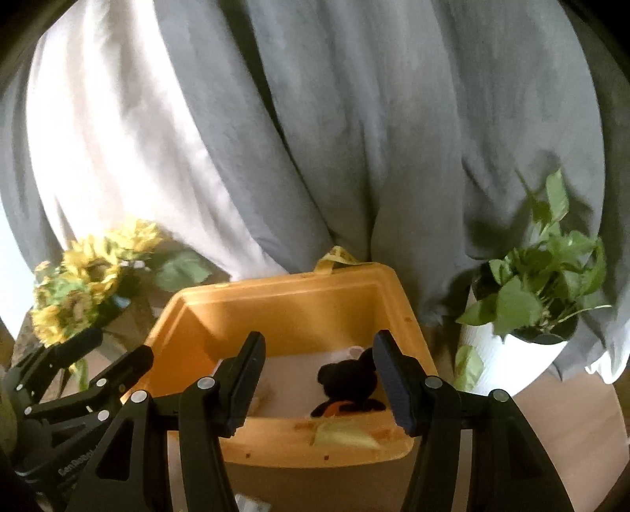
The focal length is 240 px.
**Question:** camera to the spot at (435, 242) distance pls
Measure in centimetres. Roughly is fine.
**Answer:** Close to 26 cm.

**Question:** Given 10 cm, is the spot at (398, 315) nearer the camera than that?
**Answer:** Nope

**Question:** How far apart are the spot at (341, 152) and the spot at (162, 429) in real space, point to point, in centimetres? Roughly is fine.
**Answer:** I'd say 27 cm.

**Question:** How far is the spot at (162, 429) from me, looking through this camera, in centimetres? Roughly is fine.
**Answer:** It's roughly 6 cm from the lens.

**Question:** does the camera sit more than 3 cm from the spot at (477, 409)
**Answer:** Yep

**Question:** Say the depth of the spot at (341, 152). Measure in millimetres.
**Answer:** 242 mm.

